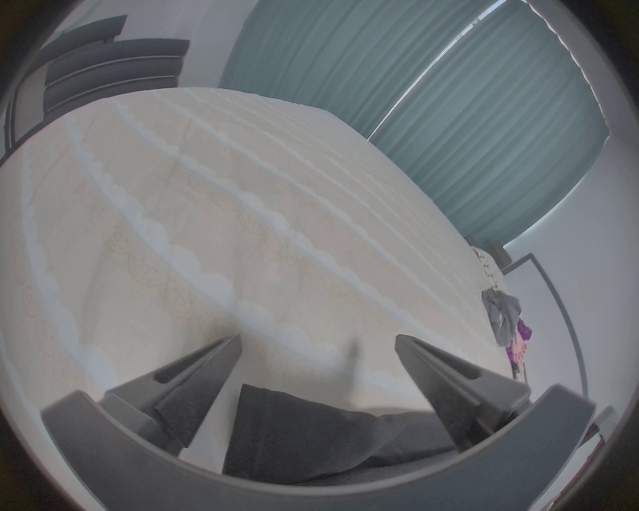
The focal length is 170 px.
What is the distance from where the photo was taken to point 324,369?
10.3 cm

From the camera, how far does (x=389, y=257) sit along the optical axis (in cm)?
22.7

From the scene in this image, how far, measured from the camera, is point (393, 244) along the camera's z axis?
0.256 meters

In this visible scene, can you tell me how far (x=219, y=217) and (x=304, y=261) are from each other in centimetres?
7.7

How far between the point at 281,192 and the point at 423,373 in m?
0.189

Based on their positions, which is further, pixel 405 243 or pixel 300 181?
pixel 405 243

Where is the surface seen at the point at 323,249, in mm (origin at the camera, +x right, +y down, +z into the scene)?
(4, -5, 165)

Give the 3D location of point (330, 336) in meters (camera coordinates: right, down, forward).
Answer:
(0.008, 0.060, 0.120)

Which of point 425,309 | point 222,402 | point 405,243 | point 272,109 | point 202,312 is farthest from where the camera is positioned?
point 272,109

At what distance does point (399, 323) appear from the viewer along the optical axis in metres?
0.167

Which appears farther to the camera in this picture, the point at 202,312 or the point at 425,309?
the point at 425,309

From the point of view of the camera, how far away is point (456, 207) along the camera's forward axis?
1307 millimetres

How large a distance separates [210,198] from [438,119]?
1.640m

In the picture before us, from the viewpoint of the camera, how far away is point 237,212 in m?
0.132

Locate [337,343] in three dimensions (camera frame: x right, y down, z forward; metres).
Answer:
(0.013, 0.066, 0.119)

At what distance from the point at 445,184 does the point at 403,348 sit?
1683 mm

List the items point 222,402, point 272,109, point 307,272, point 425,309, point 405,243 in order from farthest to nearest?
point 272,109 → point 405,243 → point 425,309 → point 307,272 → point 222,402

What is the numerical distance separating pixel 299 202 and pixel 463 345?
35.0 centimetres

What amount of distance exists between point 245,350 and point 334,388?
0.212ft

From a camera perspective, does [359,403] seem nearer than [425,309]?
Yes

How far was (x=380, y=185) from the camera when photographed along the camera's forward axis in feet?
1.321

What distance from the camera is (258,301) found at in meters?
0.106

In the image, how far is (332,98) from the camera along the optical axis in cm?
110.5
